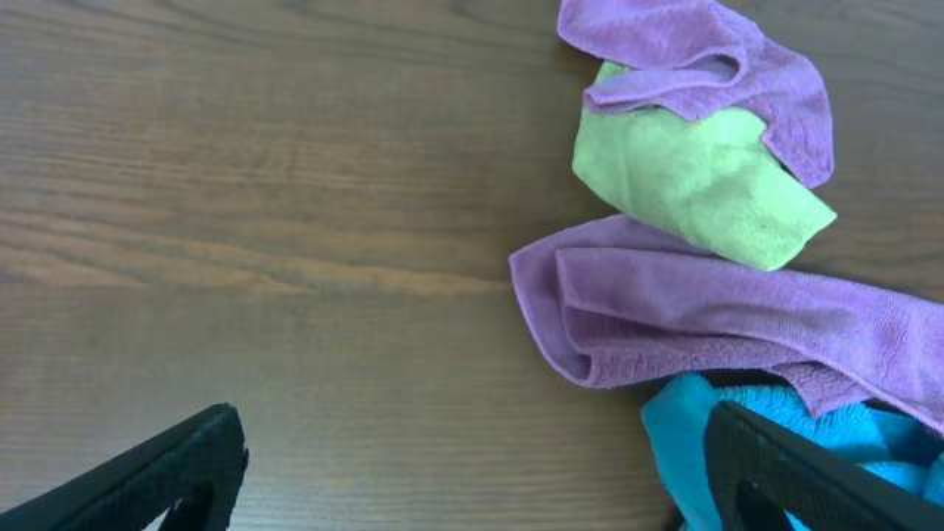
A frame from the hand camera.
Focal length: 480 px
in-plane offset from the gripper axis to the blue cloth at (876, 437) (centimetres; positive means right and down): (24.9, 14.6)
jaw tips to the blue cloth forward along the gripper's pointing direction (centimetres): 14.9
